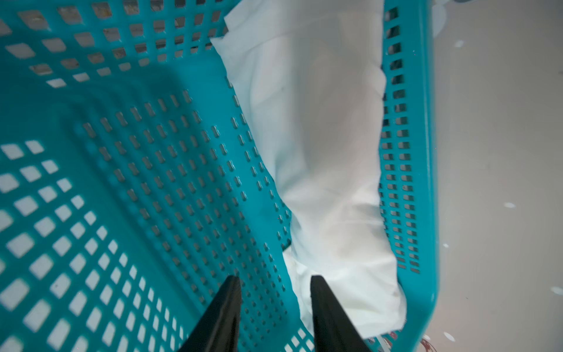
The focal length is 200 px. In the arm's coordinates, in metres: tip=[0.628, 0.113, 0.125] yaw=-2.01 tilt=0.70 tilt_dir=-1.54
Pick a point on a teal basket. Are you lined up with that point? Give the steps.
Teal basket: pixel (143, 208)
Where the gripper would land if it went straight down: (213, 219)
Gap right in the picture ≈ -0.047 m
Gap up in the picture ≈ 0.019 m
Picture right, in the arm's axes = (cos(yaw), sin(yaw)) = (cos(-2.01), sin(-2.01)) = (-0.425, -0.905)
Picture up, in the arm's axes = (-sin(yaw), cos(yaw)) = (0.905, -0.425)
Move = gap right × picture right + gap up × picture up = -0.047 × (-0.425, -0.905) + 0.019 × (0.905, -0.425) = (0.037, 0.034) m
New position = tip + move = (0.628, 0.113) + (0.037, 0.034) = (0.665, 0.147) m
Length of the move = √(0.037² + 0.034²) = 0.050 m
Lined up (within 0.02 m)? 0.050 ≥ 0.02, so no
